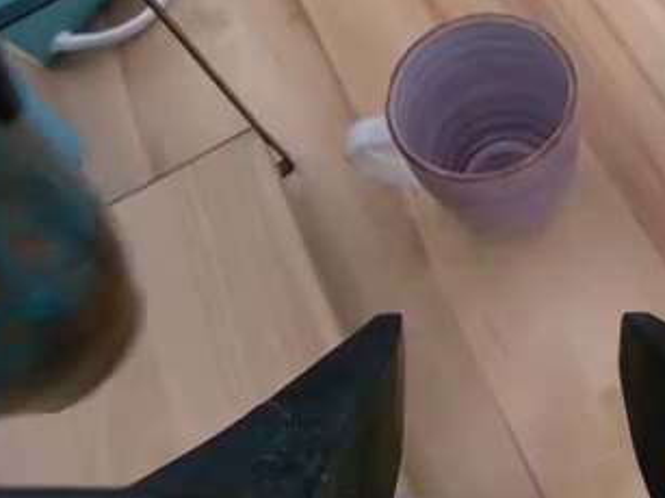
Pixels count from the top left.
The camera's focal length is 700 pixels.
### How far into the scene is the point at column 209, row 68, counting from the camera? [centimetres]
About 49.8 centimetres.

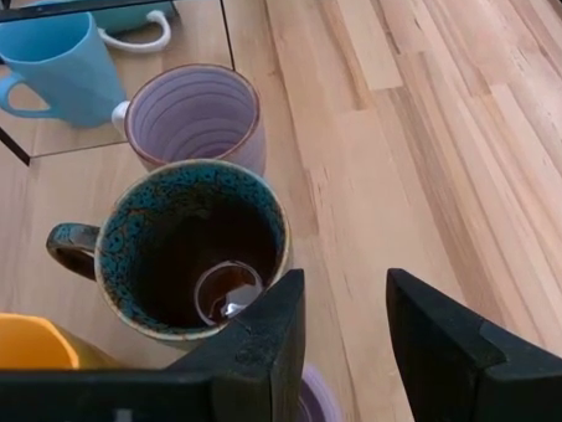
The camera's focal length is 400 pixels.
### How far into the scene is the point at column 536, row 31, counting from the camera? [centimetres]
About 49.0 centimetres.

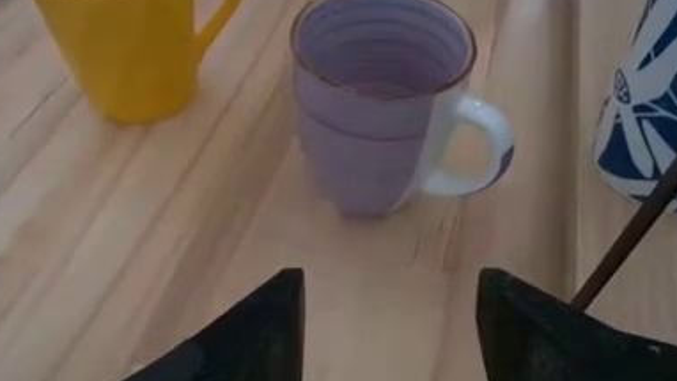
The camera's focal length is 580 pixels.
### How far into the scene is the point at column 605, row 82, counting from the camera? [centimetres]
About 34.9 centimetres.

